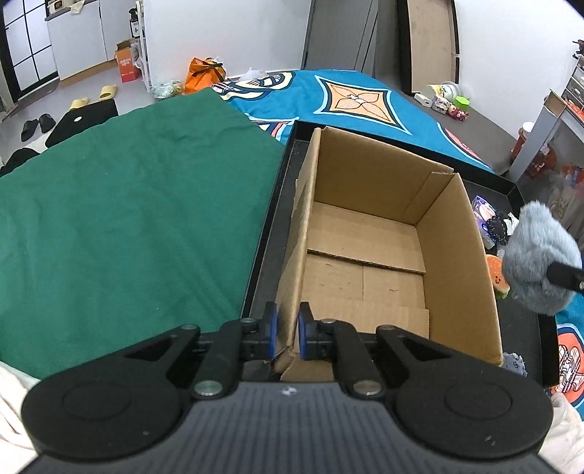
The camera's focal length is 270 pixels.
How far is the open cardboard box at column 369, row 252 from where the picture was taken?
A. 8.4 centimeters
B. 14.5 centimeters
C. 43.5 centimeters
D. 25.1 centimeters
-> D
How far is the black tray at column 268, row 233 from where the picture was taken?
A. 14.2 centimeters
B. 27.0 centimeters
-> B
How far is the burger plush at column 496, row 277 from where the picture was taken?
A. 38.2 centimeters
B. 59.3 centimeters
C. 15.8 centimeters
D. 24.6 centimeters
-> D
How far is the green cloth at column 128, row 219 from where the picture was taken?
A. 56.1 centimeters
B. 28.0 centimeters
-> B
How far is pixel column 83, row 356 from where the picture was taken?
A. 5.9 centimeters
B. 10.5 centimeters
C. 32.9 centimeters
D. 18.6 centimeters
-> D
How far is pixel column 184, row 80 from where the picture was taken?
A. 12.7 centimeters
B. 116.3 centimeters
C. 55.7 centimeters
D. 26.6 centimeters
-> B
